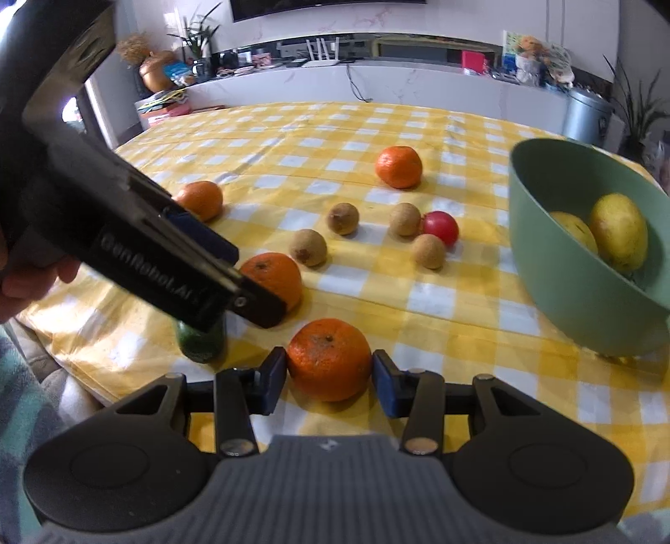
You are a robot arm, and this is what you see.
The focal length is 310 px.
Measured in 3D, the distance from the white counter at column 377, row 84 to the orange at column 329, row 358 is 1.701 m.
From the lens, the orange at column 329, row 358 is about 0.126 m away.
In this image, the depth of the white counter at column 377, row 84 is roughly 1.416 m.
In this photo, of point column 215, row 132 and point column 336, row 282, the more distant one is point column 215, row 132.
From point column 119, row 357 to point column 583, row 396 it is 0.310 m.
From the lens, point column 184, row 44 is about 1.629 m away.
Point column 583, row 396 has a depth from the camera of 0.134 m.
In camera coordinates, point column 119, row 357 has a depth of 0.184 m.
